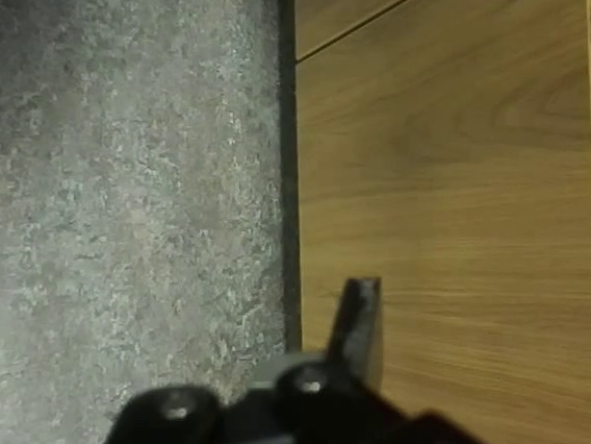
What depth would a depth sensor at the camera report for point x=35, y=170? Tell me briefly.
The camera is separated from point x=35, y=170 by 87.8 centimetres.
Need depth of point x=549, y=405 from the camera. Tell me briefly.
The estimated depth of point x=549, y=405 from the camera is 45.0 centimetres.
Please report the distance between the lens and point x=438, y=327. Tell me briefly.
Point x=438, y=327 appears at a camera distance of 57.1 centimetres.
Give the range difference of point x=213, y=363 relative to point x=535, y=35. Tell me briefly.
From the viewpoint, point x=213, y=363 is farther than point x=535, y=35 by approximately 46.5 centimetres.
